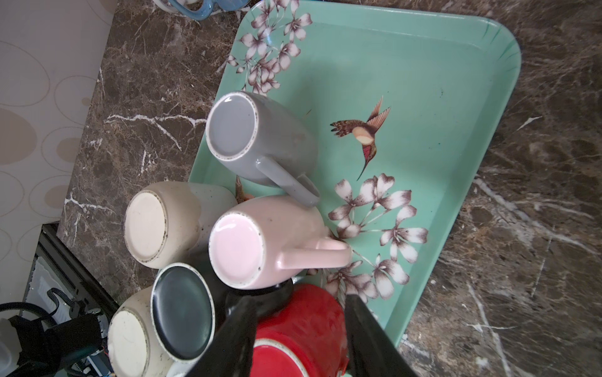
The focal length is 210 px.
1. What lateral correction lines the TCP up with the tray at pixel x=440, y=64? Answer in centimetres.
13.5 to the right
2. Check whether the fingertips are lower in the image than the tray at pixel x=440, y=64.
Yes.
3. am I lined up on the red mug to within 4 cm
No.
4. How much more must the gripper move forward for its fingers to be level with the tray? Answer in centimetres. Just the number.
17.1
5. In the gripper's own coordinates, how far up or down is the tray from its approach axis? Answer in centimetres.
9.6 up
